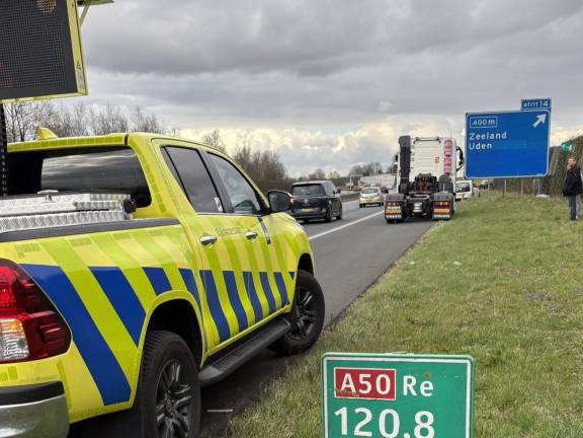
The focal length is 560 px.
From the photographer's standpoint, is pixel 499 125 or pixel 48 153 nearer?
pixel 48 153

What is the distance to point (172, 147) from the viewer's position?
13.0 ft

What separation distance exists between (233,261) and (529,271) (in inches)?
243

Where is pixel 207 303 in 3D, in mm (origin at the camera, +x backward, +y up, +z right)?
(-3472, -521, -513)

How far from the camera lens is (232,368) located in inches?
143

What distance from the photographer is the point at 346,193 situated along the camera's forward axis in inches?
3016

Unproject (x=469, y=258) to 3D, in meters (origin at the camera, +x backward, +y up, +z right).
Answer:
(-10.27, -0.73, 3.31)

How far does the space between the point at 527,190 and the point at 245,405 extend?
119 ft

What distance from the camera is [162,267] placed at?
299 centimetres

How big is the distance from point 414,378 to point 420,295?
18.0 feet

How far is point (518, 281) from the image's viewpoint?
7.78 m

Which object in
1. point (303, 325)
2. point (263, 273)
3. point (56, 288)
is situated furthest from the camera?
point (303, 325)

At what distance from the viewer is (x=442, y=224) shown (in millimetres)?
19248

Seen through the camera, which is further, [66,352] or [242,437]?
[242,437]

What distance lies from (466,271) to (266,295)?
532 cm

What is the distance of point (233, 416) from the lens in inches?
154

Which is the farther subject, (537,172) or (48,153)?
(537,172)

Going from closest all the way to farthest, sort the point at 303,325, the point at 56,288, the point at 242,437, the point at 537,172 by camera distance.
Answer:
the point at 56,288 < the point at 242,437 < the point at 303,325 < the point at 537,172

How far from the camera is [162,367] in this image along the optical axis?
9.39 ft

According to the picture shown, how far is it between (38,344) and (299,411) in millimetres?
1995

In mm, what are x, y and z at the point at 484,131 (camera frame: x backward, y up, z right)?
(-22030, 3501, 7716)

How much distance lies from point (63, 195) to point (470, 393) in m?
2.13

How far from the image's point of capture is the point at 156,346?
2844mm
